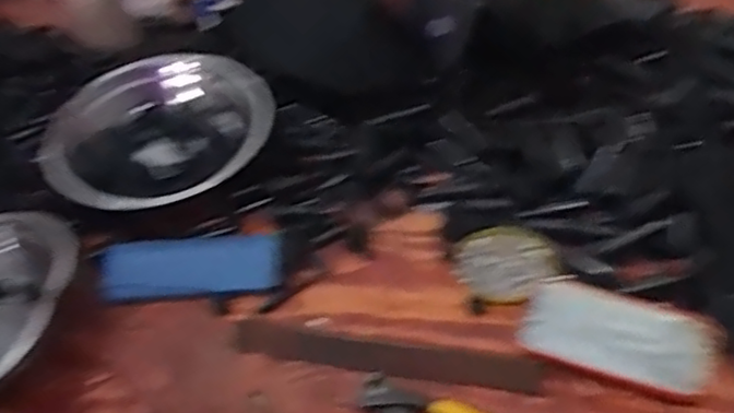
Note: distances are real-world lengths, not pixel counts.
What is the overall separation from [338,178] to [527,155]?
20.0 centimetres

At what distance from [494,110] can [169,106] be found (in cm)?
37.1

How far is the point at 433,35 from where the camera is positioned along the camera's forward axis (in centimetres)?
87.0

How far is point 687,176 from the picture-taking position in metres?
0.675

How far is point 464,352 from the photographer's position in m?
0.612

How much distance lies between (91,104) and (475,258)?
1.518 feet

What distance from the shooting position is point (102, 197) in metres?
0.681

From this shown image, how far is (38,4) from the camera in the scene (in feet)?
3.676

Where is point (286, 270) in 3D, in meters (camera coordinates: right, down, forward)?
(-0.077, 0.061, 0.689)

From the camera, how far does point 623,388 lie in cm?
57.1

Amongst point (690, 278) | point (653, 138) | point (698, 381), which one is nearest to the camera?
point (698, 381)

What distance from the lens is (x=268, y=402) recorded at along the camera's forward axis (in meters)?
0.599

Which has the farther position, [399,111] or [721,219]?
[399,111]

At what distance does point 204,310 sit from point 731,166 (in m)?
0.516

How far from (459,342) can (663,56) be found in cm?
45.3

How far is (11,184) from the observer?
82.5 cm

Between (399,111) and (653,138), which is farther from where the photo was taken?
(399,111)

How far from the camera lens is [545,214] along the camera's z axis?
0.701 metres

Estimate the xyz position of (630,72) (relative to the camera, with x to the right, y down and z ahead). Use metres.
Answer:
(0.301, -0.153, 0.821)

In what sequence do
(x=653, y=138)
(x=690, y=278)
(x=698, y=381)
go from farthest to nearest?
(x=653, y=138) > (x=690, y=278) > (x=698, y=381)

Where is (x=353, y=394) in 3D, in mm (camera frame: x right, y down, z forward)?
(-11, 155, 592)

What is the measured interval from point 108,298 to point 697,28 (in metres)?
0.764

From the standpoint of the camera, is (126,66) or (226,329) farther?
(126,66)
